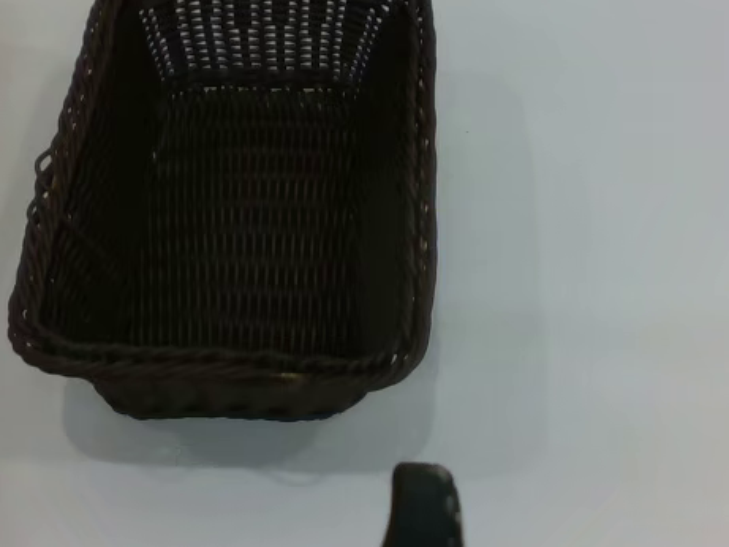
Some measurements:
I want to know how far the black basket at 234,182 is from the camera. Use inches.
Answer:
23.7 inches
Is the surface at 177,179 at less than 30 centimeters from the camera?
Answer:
no
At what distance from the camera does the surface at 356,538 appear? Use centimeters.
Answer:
48.1 centimeters
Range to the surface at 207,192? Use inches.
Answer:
23.5 inches
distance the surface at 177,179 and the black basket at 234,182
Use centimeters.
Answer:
3.6 centimeters
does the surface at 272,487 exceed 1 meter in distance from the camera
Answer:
no
